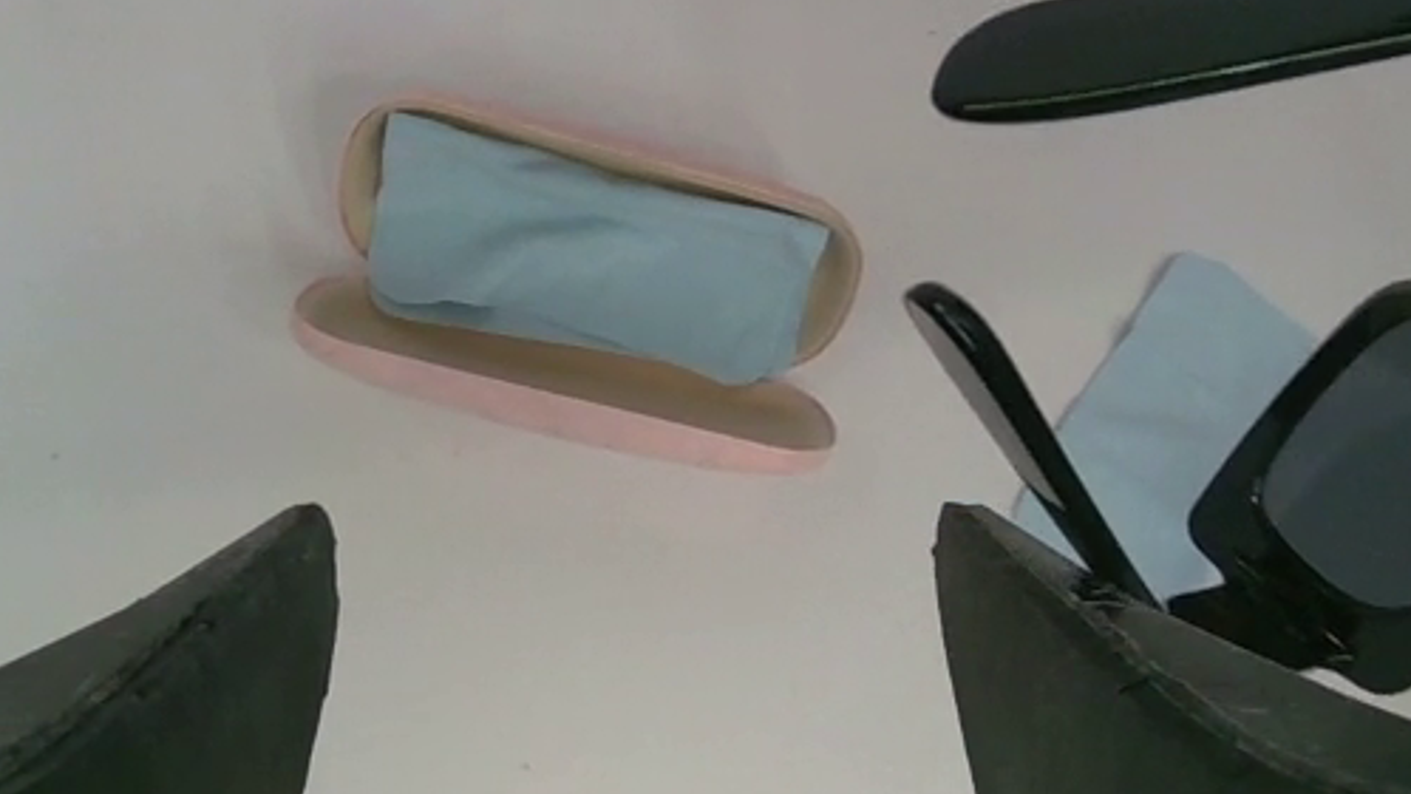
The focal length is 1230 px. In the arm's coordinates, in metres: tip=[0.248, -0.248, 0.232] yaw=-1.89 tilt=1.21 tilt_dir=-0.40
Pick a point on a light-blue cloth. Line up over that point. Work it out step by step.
Light-blue cloth: at (548, 250)
Spot straight below the gripper: (489, 693)
Error right in the picture ≈ 0.011 m
Error up in the picture ≈ 0.129 m
Picture right, in the arm's axes = (cos(yaw), sin(yaw)) = (cos(-1.89), sin(-1.89)) = (-0.314, -0.949)
Picture up, in the arm's axes = (-sin(yaw), cos(yaw)) = (0.949, -0.314)
Move = error right × picture right + error up × picture up = 0.011 × (-0.314, -0.949) + 0.129 × (0.949, -0.314) = (0.119, -0.051) m
Goal = tip + move = (0.248, -0.248) + (0.119, -0.051) = (0.367, -0.299) m
Distance to move = √(0.119² + (-0.051)²) = 0.129 m
Lined up to begin with (within 0.02 m)? 0.129 ≥ 0.02, so no
